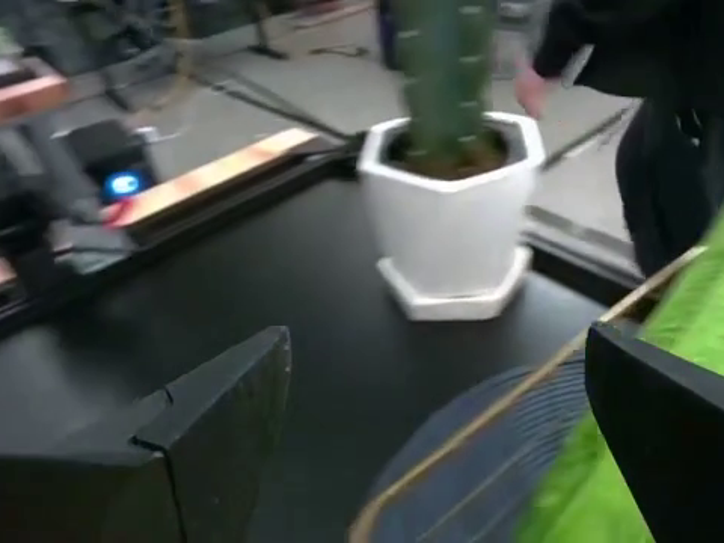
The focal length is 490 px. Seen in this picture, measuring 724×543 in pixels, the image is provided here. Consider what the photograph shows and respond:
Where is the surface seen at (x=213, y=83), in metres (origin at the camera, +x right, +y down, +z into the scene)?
(-1.097, -1.401, 3.719)

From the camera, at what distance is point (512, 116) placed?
15.39 inches

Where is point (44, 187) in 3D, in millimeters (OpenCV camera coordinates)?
(-304, -81, 493)

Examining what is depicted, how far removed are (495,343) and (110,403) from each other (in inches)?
12.34

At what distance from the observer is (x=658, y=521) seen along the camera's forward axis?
3.05 inches

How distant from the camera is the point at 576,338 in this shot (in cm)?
37.2

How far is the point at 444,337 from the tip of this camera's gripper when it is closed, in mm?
298

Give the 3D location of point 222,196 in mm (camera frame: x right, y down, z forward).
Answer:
(-174, -94, 630)

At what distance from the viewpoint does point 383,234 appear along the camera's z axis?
1.327 feet

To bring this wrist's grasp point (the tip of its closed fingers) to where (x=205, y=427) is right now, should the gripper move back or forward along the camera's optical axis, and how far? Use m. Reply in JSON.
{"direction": "back", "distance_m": 0.038}

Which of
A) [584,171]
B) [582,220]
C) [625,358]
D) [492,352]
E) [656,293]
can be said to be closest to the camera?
[625,358]

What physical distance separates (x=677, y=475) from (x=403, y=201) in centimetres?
28.7

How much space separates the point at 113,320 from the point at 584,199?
1.851 metres

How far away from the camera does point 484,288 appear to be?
1.298 ft

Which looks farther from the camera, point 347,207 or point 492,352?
point 347,207

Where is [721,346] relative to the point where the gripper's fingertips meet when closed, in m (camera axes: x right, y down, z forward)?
(0.129, 0.013, 0.081)

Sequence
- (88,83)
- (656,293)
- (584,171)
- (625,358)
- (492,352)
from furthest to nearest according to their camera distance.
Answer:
(88,83)
(584,171)
(492,352)
(656,293)
(625,358)

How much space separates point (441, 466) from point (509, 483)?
0.042 m

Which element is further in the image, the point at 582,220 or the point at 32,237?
the point at 582,220

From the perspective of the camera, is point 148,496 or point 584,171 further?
point 584,171

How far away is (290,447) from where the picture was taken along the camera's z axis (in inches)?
13.66

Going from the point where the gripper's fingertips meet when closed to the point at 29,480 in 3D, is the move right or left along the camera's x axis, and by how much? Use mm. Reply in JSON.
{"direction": "left", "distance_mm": 47}

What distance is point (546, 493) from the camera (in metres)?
0.214

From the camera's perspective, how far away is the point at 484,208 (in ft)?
1.105

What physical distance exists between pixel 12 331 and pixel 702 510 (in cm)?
59.1

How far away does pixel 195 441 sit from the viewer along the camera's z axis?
0.221 ft

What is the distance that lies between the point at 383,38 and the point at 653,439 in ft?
12.073
